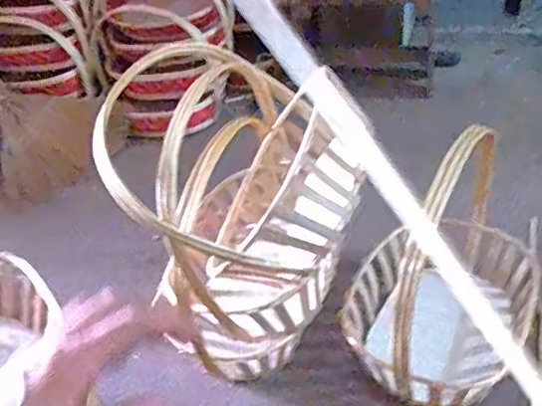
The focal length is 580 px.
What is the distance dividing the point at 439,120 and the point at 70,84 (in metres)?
1.199

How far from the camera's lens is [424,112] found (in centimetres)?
193.4

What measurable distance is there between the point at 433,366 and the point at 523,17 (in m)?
1.625

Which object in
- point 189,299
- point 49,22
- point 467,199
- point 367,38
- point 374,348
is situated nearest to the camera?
point 189,299

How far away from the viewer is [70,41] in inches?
67.34

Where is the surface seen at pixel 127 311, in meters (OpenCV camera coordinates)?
(-0.079, 0.060, 0.317)

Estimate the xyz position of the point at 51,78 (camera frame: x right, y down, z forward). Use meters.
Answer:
(-0.672, -0.383, 1.776)

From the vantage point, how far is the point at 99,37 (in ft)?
5.688

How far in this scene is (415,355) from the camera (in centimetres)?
100.1

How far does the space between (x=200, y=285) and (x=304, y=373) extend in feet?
1.023

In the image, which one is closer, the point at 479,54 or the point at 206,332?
the point at 206,332

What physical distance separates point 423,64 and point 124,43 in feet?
3.139

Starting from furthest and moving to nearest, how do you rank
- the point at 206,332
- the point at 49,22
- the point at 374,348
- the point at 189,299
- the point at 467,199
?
the point at 49,22
the point at 467,199
the point at 374,348
the point at 206,332
the point at 189,299

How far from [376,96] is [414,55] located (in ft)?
0.585

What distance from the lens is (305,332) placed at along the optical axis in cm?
108.6

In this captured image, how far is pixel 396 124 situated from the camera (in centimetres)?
194.0

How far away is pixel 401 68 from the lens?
1.902 meters

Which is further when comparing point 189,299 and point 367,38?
point 367,38

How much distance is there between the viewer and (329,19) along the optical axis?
1.814 meters

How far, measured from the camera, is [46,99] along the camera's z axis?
1805mm

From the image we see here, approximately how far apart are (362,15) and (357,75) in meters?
0.193

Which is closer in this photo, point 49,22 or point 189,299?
point 189,299

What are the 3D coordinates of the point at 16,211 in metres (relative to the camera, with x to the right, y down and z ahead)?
(-0.789, 0.026, 1.798)
